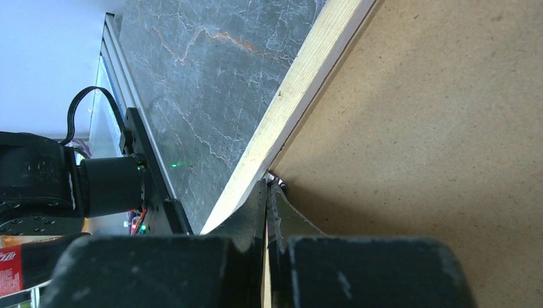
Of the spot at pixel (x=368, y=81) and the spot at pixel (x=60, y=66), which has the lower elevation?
The spot at pixel (x=368, y=81) is lower.

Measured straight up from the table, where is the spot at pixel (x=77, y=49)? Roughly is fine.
It's 35 millimeters up.

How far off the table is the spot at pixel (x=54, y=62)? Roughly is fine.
Its height is 67 millimeters.

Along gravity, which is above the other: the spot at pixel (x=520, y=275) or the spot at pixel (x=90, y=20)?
It's the spot at pixel (x=90, y=20).

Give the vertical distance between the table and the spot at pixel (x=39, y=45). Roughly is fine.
Its height is 86 millimeters.

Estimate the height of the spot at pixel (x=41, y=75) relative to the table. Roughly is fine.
Its height is 84 millimeters.

